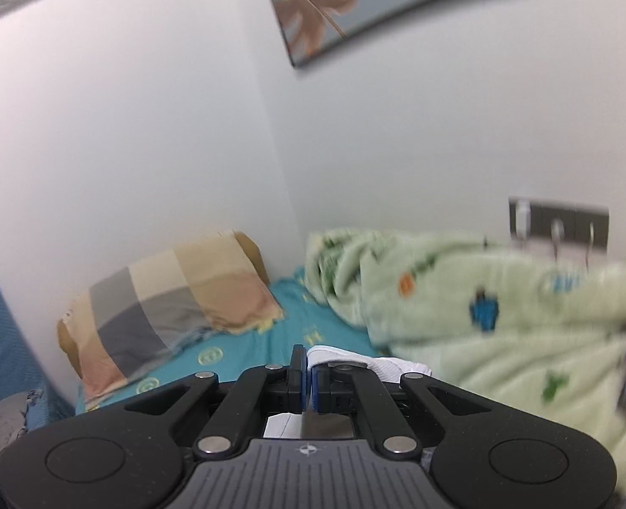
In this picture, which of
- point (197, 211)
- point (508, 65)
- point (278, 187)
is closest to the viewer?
point (508, 65)

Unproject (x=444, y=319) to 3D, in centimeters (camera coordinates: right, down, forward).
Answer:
(18.0, 8.6, 40.4)

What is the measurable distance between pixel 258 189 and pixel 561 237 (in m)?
1.076

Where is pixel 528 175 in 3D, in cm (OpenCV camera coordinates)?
(44.1, -17.1, 53.3)

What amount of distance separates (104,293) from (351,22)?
105.7cm

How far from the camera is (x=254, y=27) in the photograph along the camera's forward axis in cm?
100.7

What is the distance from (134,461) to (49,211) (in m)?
1.195

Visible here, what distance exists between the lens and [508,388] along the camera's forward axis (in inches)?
11.12

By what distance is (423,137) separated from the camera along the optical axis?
0.718 metres

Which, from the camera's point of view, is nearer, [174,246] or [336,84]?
[336,84]

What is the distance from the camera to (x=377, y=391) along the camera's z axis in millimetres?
85

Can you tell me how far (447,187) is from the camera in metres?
0.720

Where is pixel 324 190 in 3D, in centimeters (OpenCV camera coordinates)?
(3.9, -22.8, 112.1)

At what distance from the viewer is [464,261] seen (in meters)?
0.434

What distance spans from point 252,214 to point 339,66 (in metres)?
0.675

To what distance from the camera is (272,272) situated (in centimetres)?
132.3

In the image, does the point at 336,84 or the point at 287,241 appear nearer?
the point at 336,84

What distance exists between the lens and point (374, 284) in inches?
22.09

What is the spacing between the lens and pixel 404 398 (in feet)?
0.285

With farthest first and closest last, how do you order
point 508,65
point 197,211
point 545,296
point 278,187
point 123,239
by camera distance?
point 278,187
point 197,211
point 123,239
point 508,65
point 545,296

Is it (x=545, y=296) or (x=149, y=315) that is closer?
(x=545, y=296)

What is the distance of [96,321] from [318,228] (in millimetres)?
864

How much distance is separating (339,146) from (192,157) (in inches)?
21.85
